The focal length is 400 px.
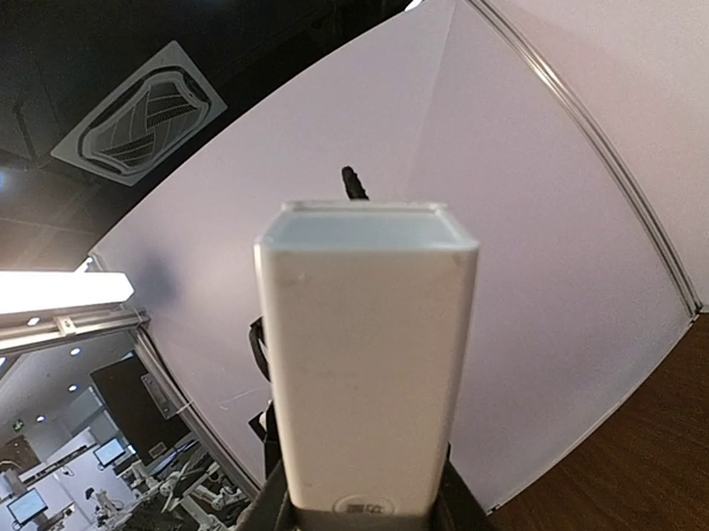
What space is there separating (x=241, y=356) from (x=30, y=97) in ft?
6.92

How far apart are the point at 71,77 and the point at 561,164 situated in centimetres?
238.0

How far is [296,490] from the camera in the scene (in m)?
0.07

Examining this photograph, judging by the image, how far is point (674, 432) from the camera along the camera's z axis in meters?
0.47

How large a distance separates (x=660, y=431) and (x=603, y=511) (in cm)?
17.5

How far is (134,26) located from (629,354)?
2.54 metres

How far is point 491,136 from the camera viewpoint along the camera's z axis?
72.7 centimetres

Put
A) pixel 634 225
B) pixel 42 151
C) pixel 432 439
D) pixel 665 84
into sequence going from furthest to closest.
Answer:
1. pixel 42 151
2. pixel 634 225
3. pixel 665 84
4. pixel 432 439

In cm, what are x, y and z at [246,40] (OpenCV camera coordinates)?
(-74.3, -154.3, 234.5)

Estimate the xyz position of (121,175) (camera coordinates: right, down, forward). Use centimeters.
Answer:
(-164.2, -62.9, 241.4)

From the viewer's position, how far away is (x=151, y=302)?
73.3 cm

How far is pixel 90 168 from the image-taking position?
2.10m

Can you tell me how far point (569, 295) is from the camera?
2.327 ft

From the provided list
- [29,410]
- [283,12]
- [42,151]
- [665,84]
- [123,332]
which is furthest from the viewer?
[29,410]

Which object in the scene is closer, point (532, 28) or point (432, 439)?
point (432, 439)

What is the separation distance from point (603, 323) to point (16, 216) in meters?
3.32

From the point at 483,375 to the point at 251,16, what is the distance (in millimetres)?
2516

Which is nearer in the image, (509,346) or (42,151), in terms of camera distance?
(509,346)

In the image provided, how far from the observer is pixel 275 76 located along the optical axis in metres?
2.90

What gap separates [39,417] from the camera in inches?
125.90

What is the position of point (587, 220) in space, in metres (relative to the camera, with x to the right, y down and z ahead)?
(0.479, -0.090, 0.717)

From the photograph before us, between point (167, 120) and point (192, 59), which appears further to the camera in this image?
point (167, 120)

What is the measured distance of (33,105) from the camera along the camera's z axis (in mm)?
1609
